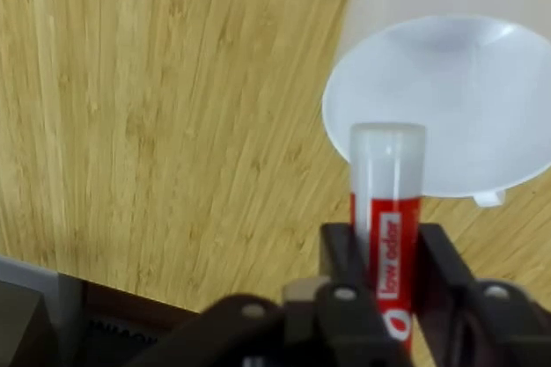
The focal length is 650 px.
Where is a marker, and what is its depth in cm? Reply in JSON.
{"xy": [385, 143], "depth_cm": 15.4}
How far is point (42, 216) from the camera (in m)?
0.444
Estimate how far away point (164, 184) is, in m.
0.390
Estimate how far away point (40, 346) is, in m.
0.770
